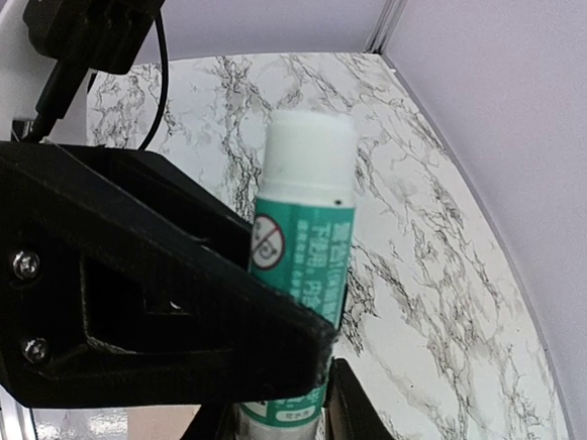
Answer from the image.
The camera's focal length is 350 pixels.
Gripper frame: the green glue stick's up/down offset from the tool axis? Use a full sentence. Answer: The vertical component of the green glue stick's offset from the gripper axis, in the wrist image, is 0.058 meters up.
Gripper frame: the white cap at (311,146)'s up/down offset from the tool axis? Use a full sentence. Answer: The vertical component of the white cap at (311,146)'s offset from the gripper axis, in the wrist image, is 0.071 meters up.
Guess how far the green glue stick is from the lens. Use a full sentence. Answer: Seen from the camera, the green glue stick lies at a depth of 0.059 meters.
teleop check: sideways distance from claw to the white cap at (311,146)? Use a full sentence. Answer: Compared with the fingertips, the white cap at (311,146) sits off to the side by 0.005 meters to the right.
Estimate the left/right move needed to align the gripper with the green glue stick. Use a full sentence. Answer: Relative to the jaws, the side-to-side position of the green glue stick is 0.004 meters to the right.
